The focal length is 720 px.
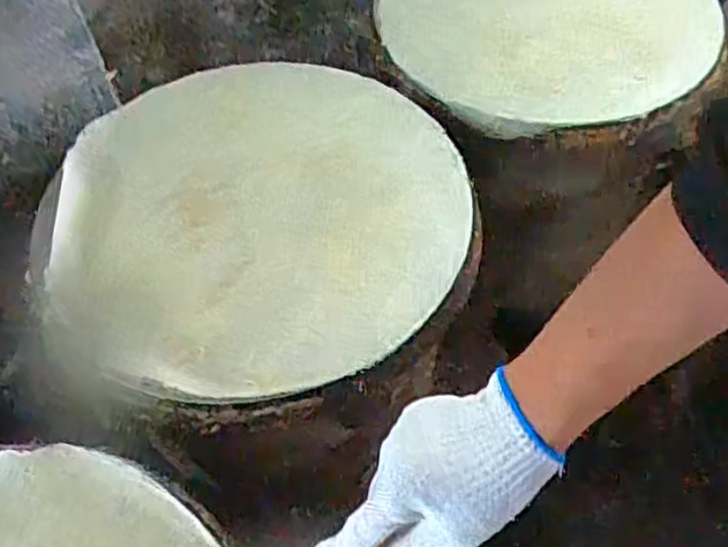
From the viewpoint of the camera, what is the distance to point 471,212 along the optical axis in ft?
2.15

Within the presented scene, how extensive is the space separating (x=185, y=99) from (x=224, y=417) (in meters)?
0.35

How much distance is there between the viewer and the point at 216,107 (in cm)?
73.7

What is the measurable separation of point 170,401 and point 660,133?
542mm

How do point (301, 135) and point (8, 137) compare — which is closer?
point (301, 135)

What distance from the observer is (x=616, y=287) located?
1.416 ft

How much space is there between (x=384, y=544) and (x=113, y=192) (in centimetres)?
40.5

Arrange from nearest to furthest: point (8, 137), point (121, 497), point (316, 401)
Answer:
point (121, 497) < point (316, 401) < point (8, 137)

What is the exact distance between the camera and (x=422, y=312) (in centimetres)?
59.0

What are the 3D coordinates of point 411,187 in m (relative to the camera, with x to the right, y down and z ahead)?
(0.044, -0.080, 0.662)

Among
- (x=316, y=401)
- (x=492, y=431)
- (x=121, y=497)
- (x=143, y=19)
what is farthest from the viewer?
(x=143, y=19)

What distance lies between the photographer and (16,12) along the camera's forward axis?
0.73m

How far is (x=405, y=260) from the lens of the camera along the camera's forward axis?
622mm

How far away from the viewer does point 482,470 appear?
41.5 centimetres

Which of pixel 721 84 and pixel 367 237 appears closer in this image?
pixel 367 237

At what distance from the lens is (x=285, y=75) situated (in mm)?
761

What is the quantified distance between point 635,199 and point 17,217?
716 mm

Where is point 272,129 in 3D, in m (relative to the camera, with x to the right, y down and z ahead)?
(-0.090, -0.142, 0.708)

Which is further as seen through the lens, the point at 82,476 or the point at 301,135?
the point at 301,135

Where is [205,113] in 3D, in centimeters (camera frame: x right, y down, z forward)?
(-16.1, -16.3, 73.4)

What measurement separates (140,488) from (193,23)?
0.70 meters

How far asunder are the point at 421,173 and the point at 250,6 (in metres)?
0.51

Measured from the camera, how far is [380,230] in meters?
0.63
